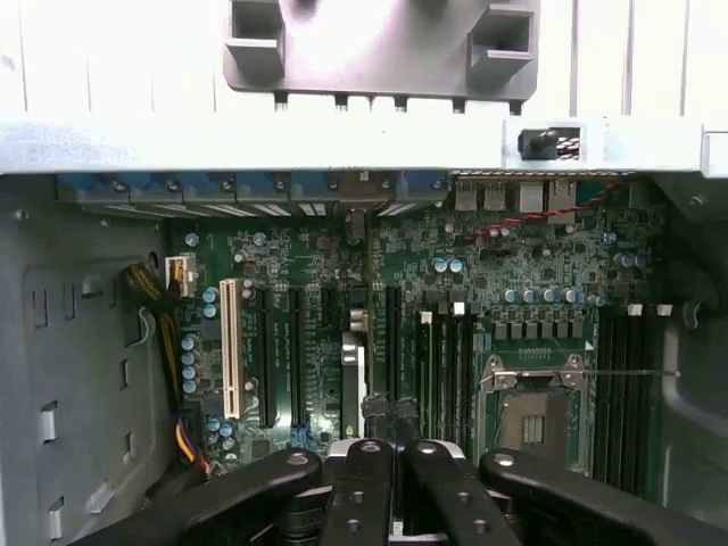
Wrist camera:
Less than 0.43m from the camera: is that where the bare CPU socket located at (532, 415) is? Write 1 for yes and 0 for no.
1
Less than 0.6m from the camera: is that where the spot at (652, 204) is? Write 1 for yes and 0 for no.
1
Less than 0.3m from the camera: is that where the spot at (34, 373) is? Write 1 for yes and 0 for no.
1
Less than 0.1m from the camera: is that where the spot at (297, 263) is? Write 1 for yes and 0 for no.
0
Less than 0.4m from the camera: is that where the spot at (465, 365) is? Write 1 for yes and 0 for no.
1
Less than 0.6m from the camera: is that where the spot at (184, 457) is? Write 1 for yes and 0 for no.
1
Estimate the distance between the camera and the spot at (198, 254). Report lengths in metres. No need to be exact.
It's 0.28m away.
How far is the spot at (69, 168) from me, looking through this camera in metres? No need to be exact.
Close to 0.13m.
